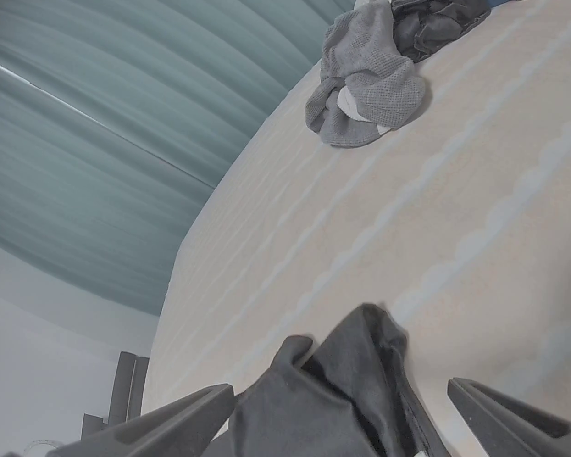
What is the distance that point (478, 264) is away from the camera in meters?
0.108

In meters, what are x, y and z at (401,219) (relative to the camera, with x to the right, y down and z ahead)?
(0.091, -0.009, 0.175)

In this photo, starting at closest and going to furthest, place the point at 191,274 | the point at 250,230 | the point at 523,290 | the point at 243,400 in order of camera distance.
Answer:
the point at 523,290, the point at 243,400, the point at 250,230, the point at 191,274

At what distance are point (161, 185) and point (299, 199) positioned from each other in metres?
1.548

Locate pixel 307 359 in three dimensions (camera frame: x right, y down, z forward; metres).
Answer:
(0.015, 0.105, 0.173)

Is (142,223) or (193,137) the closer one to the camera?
(193,137)

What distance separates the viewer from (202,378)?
34.8cm

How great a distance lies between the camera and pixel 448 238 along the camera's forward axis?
0.133 metres

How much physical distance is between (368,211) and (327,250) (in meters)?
0.055

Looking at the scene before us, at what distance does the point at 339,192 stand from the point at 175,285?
0.931m

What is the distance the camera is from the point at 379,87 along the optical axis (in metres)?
0.223

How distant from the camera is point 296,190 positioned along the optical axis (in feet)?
1.208

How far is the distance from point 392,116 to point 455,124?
7.2 centimetres

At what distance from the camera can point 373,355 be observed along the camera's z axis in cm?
12.1

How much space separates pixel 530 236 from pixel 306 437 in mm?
197

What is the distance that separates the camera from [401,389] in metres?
0.104

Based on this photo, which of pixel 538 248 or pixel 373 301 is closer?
pixel 538 248

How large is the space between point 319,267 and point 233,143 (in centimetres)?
143.4

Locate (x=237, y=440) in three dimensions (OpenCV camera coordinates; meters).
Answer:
(-0.058, 0.204, 0.181)

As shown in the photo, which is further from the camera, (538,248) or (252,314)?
(252,314)

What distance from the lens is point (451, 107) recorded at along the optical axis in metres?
0.186

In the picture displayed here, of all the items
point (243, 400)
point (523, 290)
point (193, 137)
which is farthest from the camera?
point (193, 137)

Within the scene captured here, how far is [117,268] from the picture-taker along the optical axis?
1.952 metres
